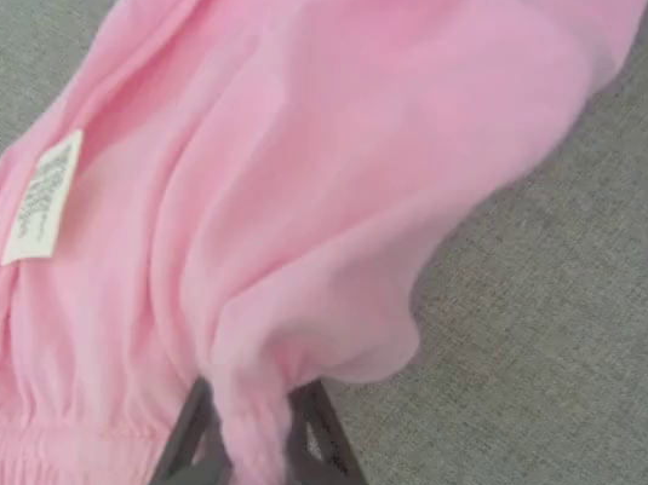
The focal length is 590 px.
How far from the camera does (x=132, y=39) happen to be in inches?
6.81

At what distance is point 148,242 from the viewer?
133 millimetres

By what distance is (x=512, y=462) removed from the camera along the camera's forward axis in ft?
0.481

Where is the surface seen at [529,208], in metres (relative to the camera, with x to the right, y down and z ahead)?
(0.059, -0.009, 0.178)

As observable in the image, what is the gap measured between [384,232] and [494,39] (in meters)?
0.066

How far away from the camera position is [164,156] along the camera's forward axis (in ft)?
0.475

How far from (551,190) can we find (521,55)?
0.043 m

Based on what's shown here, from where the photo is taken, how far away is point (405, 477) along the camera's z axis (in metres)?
0.144

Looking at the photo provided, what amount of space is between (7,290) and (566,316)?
0.478 ft

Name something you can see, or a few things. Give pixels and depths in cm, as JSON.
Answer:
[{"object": "gathered waistband", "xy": [15, 468], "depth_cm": 12.7}]

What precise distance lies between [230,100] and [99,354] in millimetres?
67

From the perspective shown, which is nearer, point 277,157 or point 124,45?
point 277,157

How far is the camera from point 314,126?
13.7 cm

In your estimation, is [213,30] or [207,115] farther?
[213,30]

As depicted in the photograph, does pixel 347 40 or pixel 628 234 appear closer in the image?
pixel 347 40

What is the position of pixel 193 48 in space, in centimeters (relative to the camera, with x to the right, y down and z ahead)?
(-3.6, -5.3, 17.1)

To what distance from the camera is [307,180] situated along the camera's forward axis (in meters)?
0.130

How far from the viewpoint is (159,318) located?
0.126 metres
